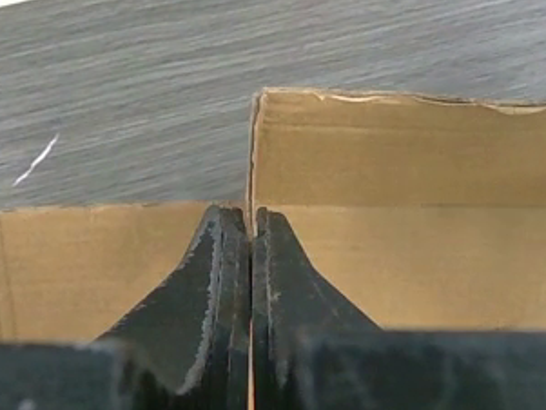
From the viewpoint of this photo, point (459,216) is 20.5 cm away.
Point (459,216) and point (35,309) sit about 12.3 cm from each other.
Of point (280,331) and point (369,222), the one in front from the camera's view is point (280,331).
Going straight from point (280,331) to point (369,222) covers 12.0 cm.
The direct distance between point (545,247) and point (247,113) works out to 13.0 cm.
